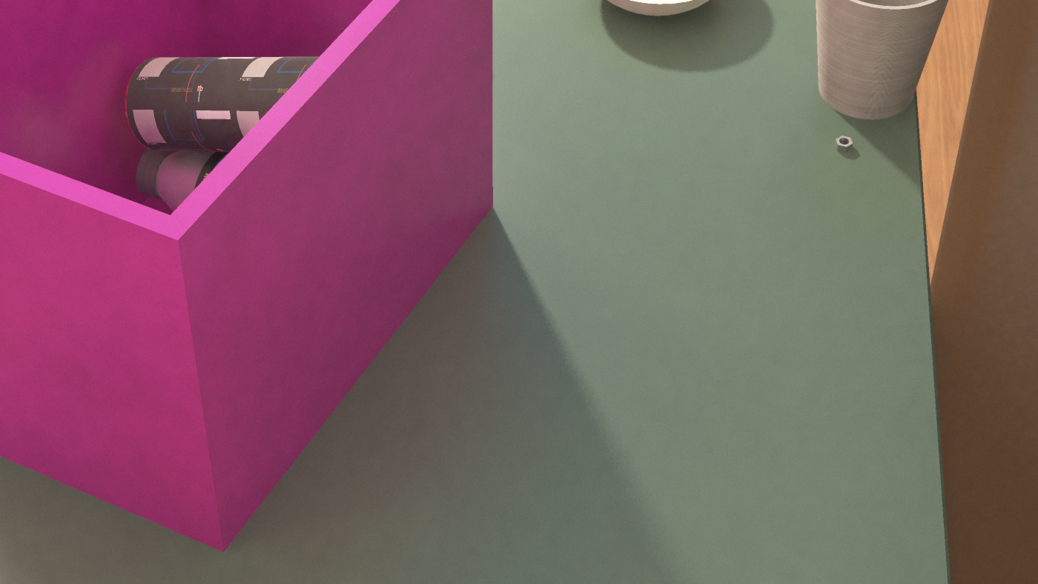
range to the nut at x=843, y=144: 130.4 cm.
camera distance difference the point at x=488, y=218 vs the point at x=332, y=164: 21.9 cm.
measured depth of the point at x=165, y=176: 118.9 cm.
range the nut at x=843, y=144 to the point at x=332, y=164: 40.3 cm.
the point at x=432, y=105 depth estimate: 112.3 cm.
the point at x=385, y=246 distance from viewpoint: 112.8 cm.
